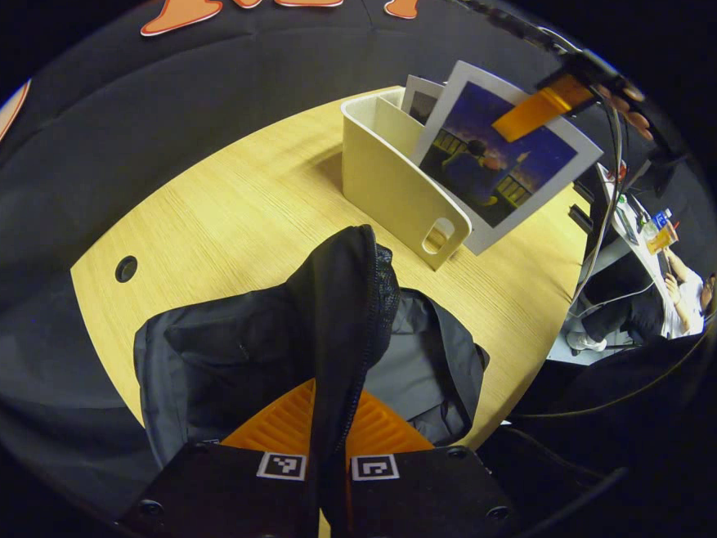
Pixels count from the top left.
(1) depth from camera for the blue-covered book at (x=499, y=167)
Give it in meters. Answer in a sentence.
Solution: That's 0.231 m.
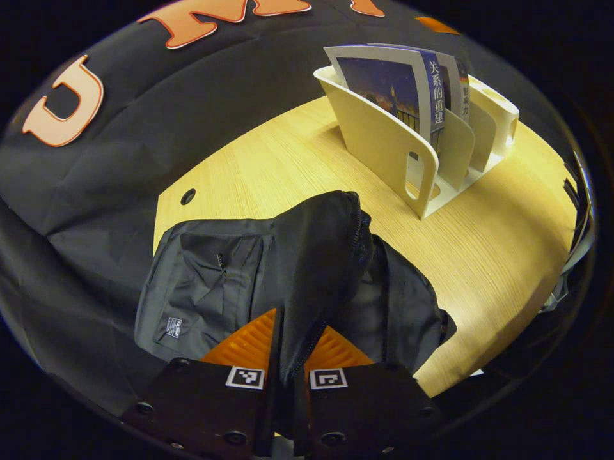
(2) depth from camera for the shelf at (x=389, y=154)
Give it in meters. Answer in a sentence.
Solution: That's 0.235 m.
